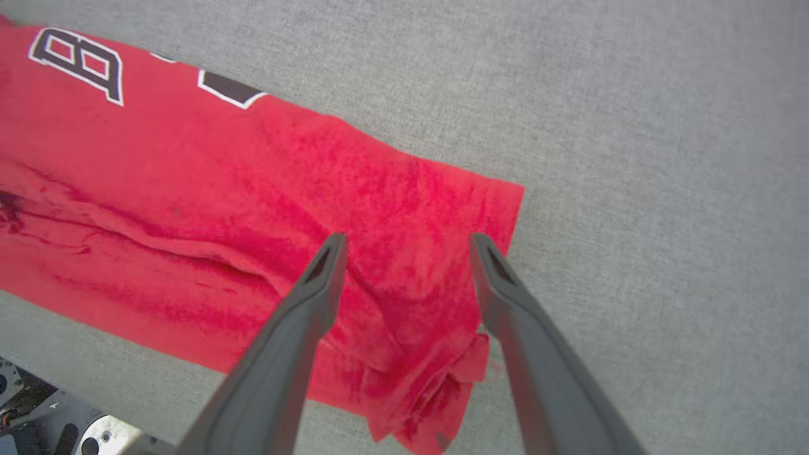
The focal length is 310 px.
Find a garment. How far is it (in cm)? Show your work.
Location: (189, 189)
Edges: (182, 358), (278, 97)
Apparent size = sqrt((278 - 182)^2 + (358 - 97)^2) = 278 px
Real size: about 14.9 cm
Depth = focal length * real size / apparent size = 310 * 14.9 / 278 = 16.6 cm
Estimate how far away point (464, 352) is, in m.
0.149
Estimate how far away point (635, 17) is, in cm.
18.8
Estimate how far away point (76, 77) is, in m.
0.171
